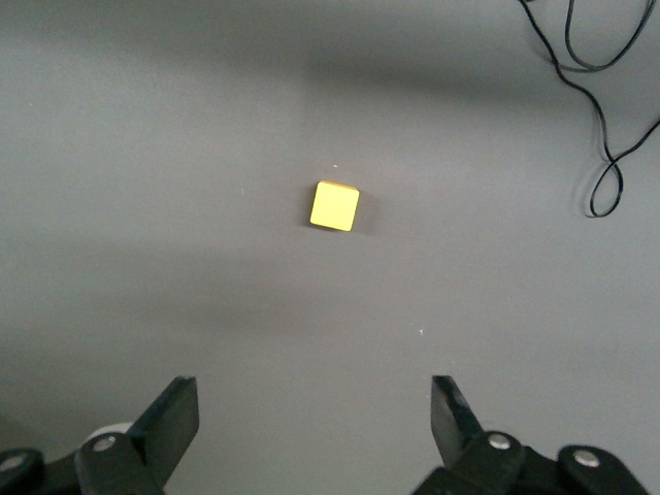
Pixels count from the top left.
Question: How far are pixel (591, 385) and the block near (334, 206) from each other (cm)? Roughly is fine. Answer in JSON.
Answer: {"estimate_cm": 46}

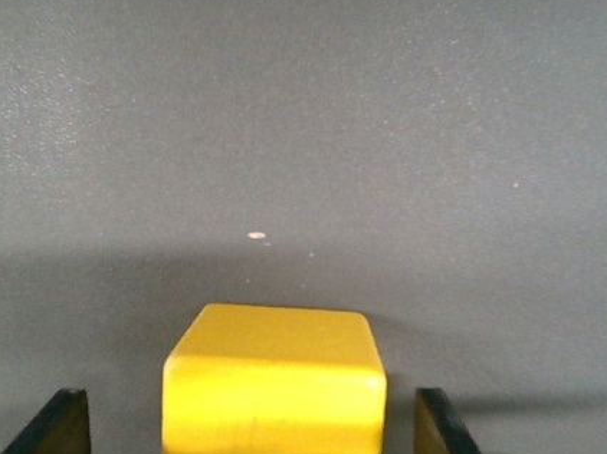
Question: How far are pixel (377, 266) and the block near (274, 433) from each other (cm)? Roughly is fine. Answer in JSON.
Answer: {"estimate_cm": 7}

